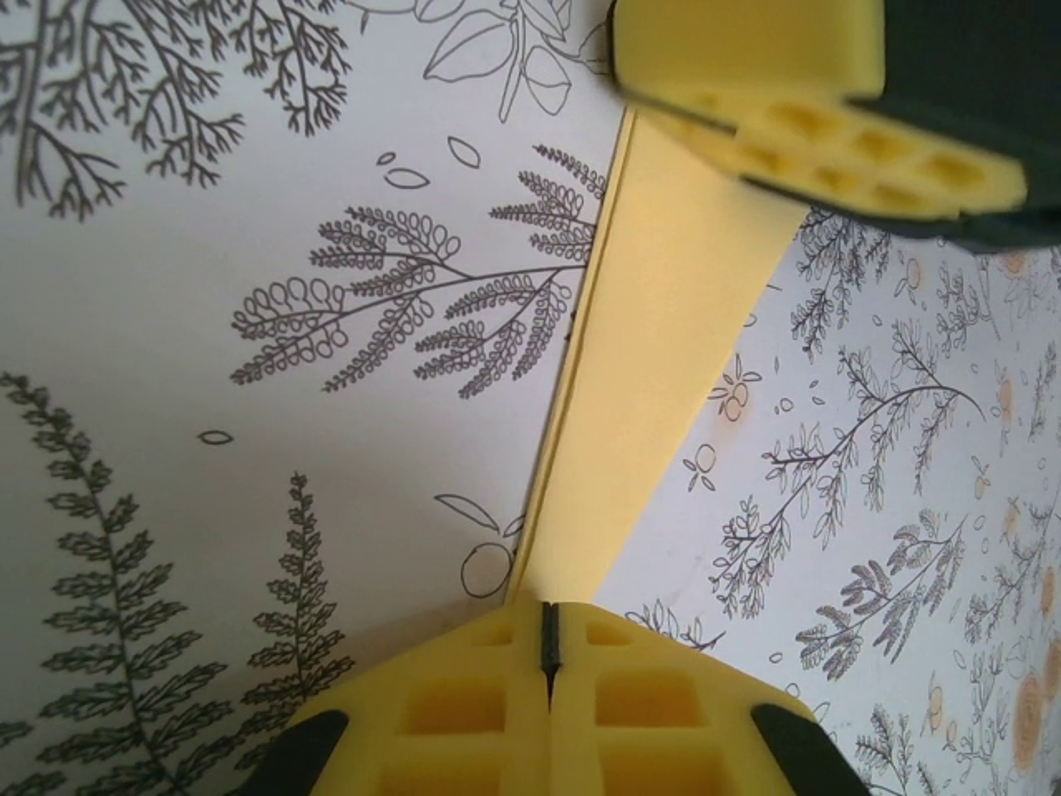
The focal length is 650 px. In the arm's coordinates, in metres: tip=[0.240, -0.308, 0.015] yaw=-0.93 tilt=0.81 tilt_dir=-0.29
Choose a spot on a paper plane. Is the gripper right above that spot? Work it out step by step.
Paper plane: at (647, 365)
Spot straight below the gripper: (529, 627)
Offset right in the picture ≈ 0.026 m
Offset up in the picture ≈ 0.039 m
Picture right, in the arm's axes = (cos(yaw), sin(yaw)) = (cos(-0.93), sin(-0.93)) = (0.598, -0.802)
Picture up, in the arm's axes = (-sin(yaw), cos(yaw)) = (0.802, 0.598)
Move = offset right · picture right + offset up · picture up = 0.026 · (0.598, -0.802) + 0.039 · (0.802, 0.598) = (0.047, 0.002) m
Goal = tip + move = (0.240, -0.308) + (0.047, 0.002) = (0.287, -0.306) m
Length of the move = √(0.047² + 0.002²) = 0.047 m
Lined up (within 0.02 m)? 0.047 ≥ 0.02, so no
